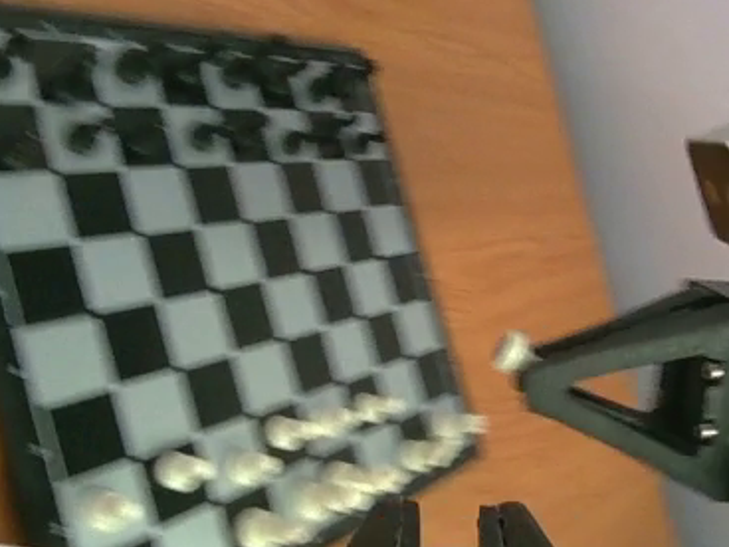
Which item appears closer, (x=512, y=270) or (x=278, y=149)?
(x=278, y=149)

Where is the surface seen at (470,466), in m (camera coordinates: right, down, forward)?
(0.072, 0.131, 0.521)

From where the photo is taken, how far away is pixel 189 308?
0.377 metres

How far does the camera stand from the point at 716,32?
709mm

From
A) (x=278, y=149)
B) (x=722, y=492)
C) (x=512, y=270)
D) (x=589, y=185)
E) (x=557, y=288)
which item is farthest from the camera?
(x=589, y=185)

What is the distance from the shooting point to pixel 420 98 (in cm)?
58.8

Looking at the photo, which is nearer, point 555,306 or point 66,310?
point 66,310

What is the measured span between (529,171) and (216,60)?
0.341 meters

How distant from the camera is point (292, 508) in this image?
0.386 meters

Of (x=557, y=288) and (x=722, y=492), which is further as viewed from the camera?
(x=557, y=288)

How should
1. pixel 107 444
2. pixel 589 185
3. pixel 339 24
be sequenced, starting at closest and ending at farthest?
pixel 107 444 → pixel 339 24 → pixel 589 185

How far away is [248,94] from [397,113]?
150 millimetres

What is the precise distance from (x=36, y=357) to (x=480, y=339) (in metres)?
0.324

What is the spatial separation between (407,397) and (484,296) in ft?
0.466

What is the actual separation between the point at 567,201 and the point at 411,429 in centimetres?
34.3

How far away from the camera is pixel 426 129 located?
1.908 feet

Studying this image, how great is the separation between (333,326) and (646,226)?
452 mm

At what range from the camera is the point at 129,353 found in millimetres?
350

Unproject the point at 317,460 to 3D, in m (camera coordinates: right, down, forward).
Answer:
(-0.023, 0.097, 0.407)

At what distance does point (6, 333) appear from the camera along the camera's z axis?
316 mm

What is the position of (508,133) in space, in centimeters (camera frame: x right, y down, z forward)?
(12.6, -12.2, 66.7)

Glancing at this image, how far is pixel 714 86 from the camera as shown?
713mm

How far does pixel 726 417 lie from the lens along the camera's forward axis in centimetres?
24.9
